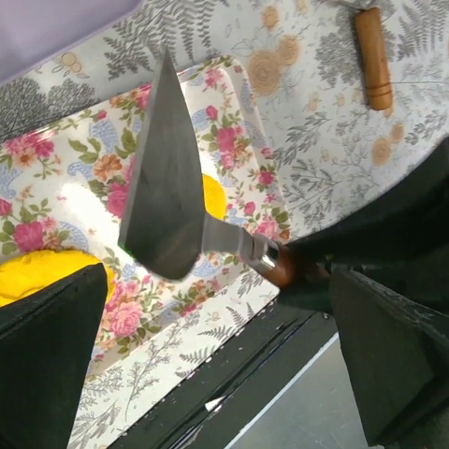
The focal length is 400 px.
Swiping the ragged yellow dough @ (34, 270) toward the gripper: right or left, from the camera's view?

right

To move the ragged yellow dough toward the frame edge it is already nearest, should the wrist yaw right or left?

right

